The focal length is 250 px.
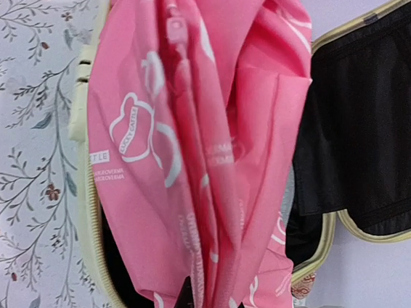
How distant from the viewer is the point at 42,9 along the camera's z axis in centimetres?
22.0

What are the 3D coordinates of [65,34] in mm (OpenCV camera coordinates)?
(-167, -144, 240)

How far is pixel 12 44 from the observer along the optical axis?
0.193 metres

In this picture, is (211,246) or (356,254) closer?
(211,246)

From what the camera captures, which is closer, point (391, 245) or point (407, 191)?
point (407, 191)

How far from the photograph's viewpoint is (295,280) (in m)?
0.254

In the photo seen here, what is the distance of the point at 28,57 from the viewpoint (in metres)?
0.206

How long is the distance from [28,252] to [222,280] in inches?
8.20

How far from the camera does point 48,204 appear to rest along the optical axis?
0.201 metres

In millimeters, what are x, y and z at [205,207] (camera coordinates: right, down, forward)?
(0, 16, 75)

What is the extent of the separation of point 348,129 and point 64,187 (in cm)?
45.4

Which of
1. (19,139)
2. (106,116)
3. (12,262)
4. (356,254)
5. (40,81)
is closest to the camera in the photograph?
(106,116)

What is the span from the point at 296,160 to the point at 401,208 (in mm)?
210

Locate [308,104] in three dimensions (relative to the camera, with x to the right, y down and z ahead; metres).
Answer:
(0.195, -0.094, 0.436)

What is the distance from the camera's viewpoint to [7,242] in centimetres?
16.5

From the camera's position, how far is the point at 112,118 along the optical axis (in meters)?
0.099

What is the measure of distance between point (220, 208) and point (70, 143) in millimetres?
213

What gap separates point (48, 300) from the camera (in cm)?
17.6

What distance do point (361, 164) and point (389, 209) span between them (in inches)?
3.75

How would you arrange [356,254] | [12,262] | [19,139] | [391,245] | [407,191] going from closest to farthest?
[12,262], [19,139], [407,191], [391,245], [356,254]

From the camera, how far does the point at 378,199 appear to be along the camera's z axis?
1.151 ft

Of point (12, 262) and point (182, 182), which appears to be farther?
point (12, 262)

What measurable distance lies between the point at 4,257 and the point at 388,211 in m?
0.527
